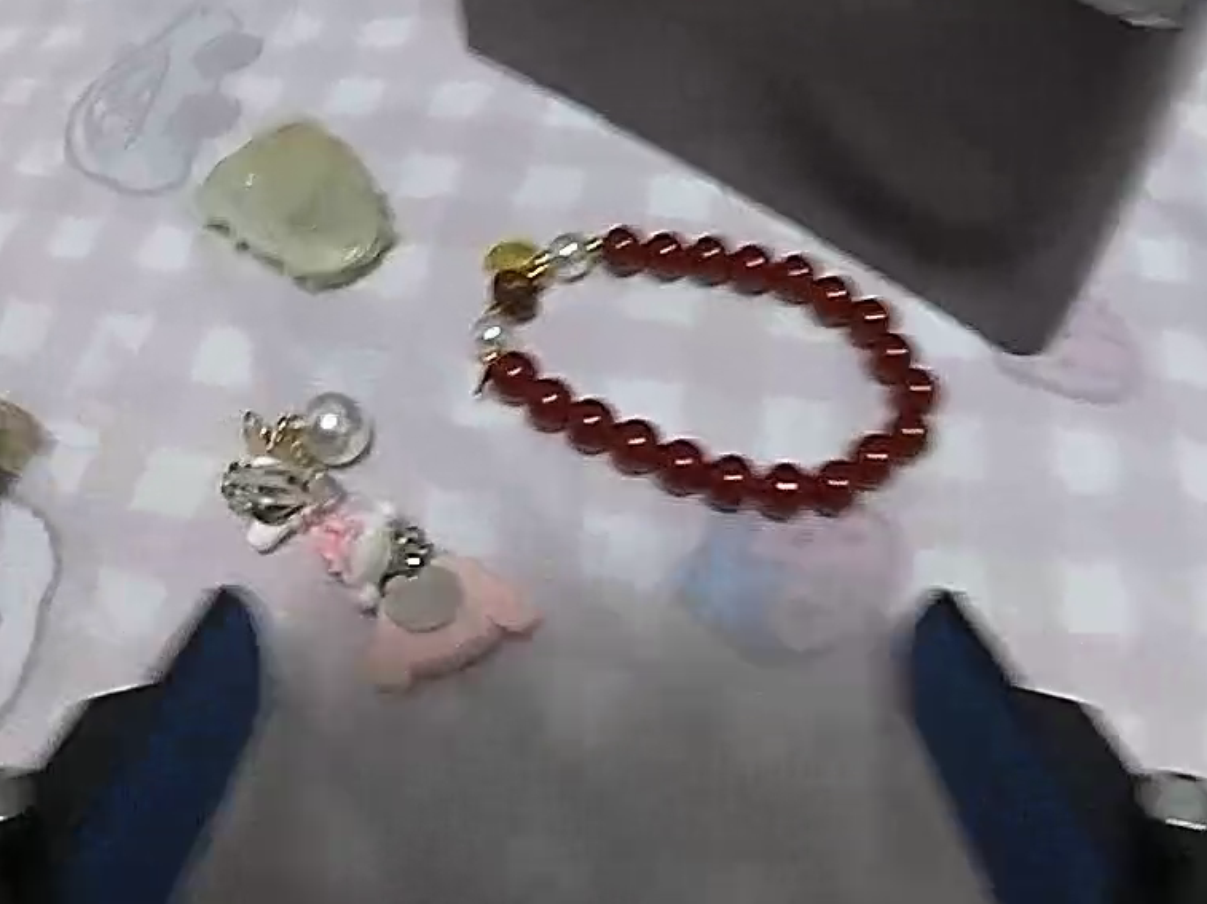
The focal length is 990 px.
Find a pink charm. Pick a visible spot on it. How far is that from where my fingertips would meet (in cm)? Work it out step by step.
Where the fingertips would meet: pixel (590, 616), depth ≈ 12.9 cm
Pink charm: pixel (437, 619), depth ≈ 13.1 cm
Forward = object depth - fingertip depth = 13.1 - 12.9 = 0.2 cm
Right of the fingertips ≈ -2.1 cm
Down from the fingertips ≈ 0.1 cm
Total distance = sqrt(forward^2 + right^2 + down^2) = sqrt(0.2^2 + (-2.1)^2 + 0.1^2) = 2.1 cm
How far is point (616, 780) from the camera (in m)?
0.119
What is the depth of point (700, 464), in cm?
14.2
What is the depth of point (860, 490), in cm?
14.2
